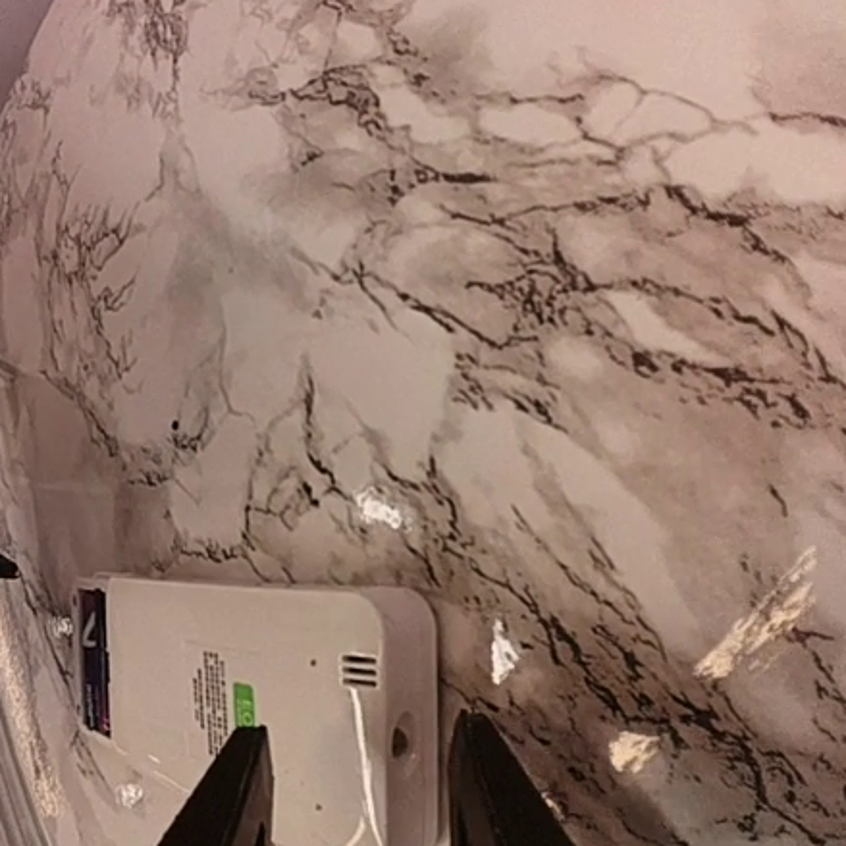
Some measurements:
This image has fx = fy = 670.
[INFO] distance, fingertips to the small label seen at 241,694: 4 centimeters
